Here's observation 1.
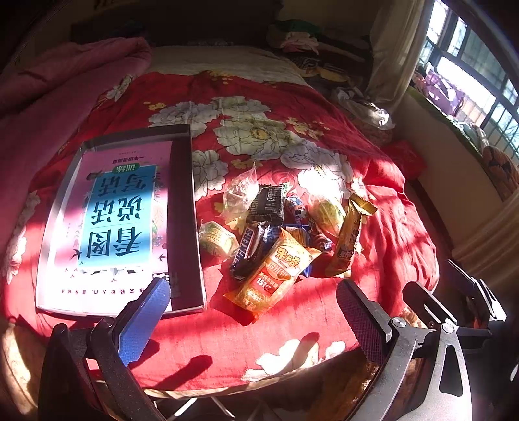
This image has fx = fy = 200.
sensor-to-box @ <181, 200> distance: 25.7 centimetres
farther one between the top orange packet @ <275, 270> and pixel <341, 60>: Pixel <341, 60>
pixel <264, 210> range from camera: 24.5 centimetres
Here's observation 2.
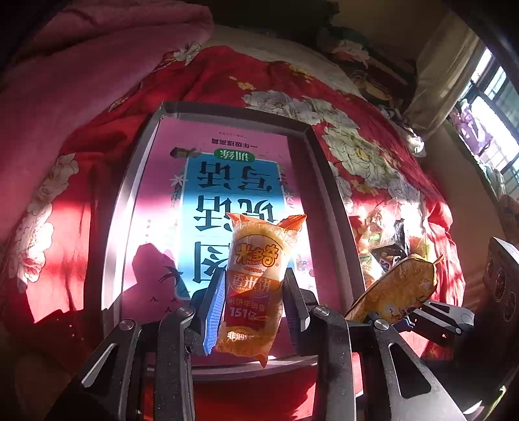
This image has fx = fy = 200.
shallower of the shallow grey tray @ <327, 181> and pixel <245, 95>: The shallow grey tray @ <327, 181>
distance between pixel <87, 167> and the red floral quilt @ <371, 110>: 76.8 centimetres
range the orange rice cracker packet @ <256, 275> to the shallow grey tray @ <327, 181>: 17.5 centimetres
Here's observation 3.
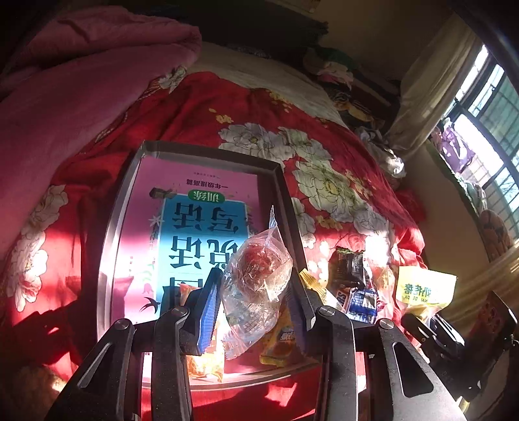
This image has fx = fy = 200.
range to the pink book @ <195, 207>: 25.3 centimetres
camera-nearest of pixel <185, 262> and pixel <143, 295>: Pixel <143, 295>
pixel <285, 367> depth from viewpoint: 17.4 centimetres
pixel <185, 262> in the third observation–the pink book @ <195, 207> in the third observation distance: 7.7 centimetres
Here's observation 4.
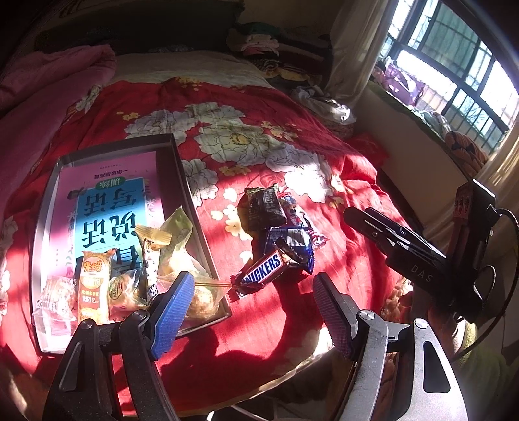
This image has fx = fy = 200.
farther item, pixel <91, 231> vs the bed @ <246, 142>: The bed @ <246, 142>
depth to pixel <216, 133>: 36.9 centimetres
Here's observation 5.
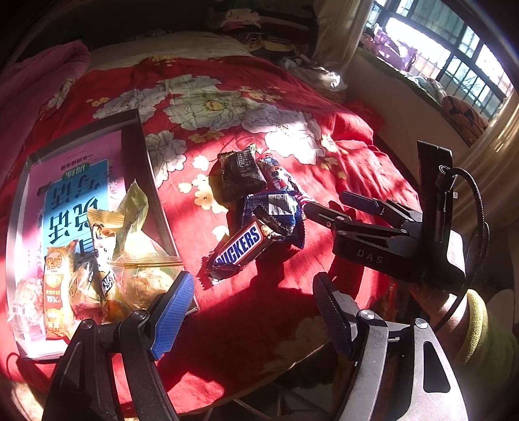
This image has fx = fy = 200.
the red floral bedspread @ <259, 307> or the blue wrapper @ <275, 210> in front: The red floral bedspread
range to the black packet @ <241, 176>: 21.1 centimetres
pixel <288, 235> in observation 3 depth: 27.4 centimetres
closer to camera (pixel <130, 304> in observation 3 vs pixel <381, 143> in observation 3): Pixel <130, 304> in observation 3
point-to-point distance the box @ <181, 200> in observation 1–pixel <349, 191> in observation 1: 28.2 centimetres
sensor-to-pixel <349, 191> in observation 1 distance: 33.4 centimetres
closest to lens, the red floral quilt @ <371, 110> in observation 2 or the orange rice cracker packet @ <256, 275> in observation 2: The orange rice cracker packet
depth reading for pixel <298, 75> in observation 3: 117.7 centimetres
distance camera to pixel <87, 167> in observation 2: 17.8 centimetres
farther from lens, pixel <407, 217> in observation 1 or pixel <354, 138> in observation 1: Pixel <354, 138> in observation 1
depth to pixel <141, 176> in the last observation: 20.8 centimetres
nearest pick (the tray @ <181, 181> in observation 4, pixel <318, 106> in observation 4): The tray @ <181, 181> in observation 4
